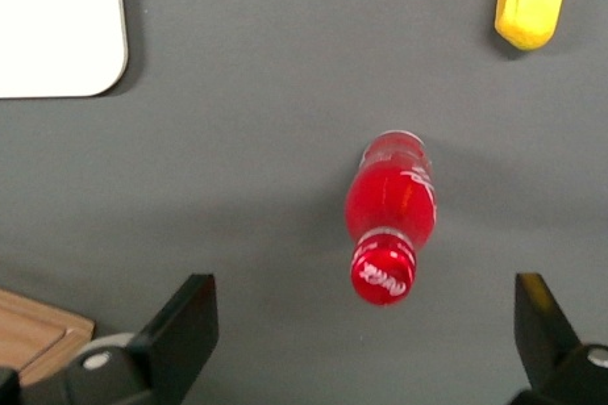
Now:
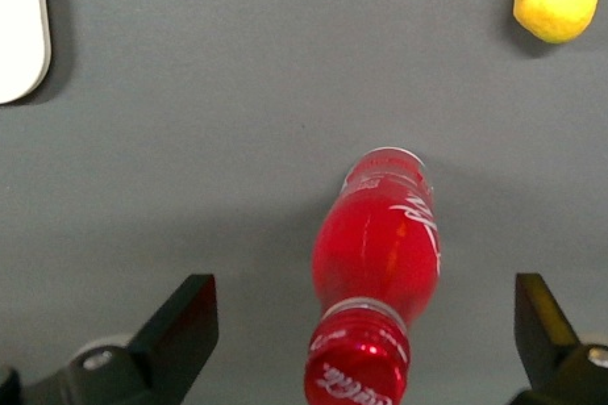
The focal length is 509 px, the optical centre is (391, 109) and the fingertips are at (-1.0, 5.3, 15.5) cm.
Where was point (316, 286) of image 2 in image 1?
[350, 226]
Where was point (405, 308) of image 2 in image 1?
[413, 238]
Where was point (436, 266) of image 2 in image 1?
[433, 215]
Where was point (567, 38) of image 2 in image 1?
[535, 47]
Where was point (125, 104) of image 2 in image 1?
[186, 96]
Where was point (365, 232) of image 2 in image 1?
[384, 189]
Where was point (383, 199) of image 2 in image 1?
[395, 167]
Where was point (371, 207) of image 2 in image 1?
[387, 172]
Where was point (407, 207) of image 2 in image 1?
[412, 173]
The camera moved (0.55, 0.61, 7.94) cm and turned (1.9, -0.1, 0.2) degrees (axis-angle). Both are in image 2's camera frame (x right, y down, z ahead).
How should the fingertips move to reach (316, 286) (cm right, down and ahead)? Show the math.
In image 1: (350, 226)
Lens distortion: small
Corrected for the turn = (350, 226) rotated by (-1.9, 0.1, -0.2) degrees = (351, 244)
Shift in y = 244 − 286 = -42 px
Pixels from centre = 244 − 109 = 135 px
Depth = (focal length × move down − pixels from centre × move ahead) ÷ shift = (509 × 0.61 − 135 × 7.94) ÷ (-42) = (310.49 − 1071.9) ÷ (-42) = -761.41 ÷ (-42) = 18.1 cm
Right of the camera = (x − centre x) × depth ÷ focal length = (316 − 391) × 18.1 ÷ 509 = -2.7 cm
Down from the camera = (y − centre y) × depth ÷ focal length = (286 − 109) × 18.1 ÷ 509 = 6.3 cm
From the fingertips = (right, down, depth) − fingertips = (-2.7, 6.3, 18.1) − (-1.0, 5.3, 15.5) = (-1.7, 1.0, 2.6) cm
Is that point where the fingertips would close? no
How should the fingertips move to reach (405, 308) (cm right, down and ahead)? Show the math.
In image 1: (413, 238)
Lens distortion: small
Corrected for the turn = (413, 238) rotated by (-1.9, 0.1, -0.2) degrees = (415, 256)
Shift in y = 256 − 308 = -52 px
Pixels from centre = 256 − 109 = 147 px
Depth = (focal length × move down − pixels from centre × move ahead) ÷ shift = (509 × 0.61 − 147 × 7.94) ÷ (-52) = (310.49 − 1167.18) ÷ (-52) = -856.69 ÷ (-52) = 16.5 cm
Right of the camera = (x − centre x) × depth ÷ focal length = (405 − 391) × 16.5 ÷ 509 = 0.5 cm
Down from the camera = (y − centre y) × depth ÷ focal length = (308 − 109) × 16.5 ÷ 509 = 6.5 cm
From the fingertips = (right, down, depth) − fingertips = (0.5, 6.5, 16.5) − (-1.0, 5.3, 15.5) = (1.5, 1.2, 1.0) cm
Is that point where the fingertips would close? maybe
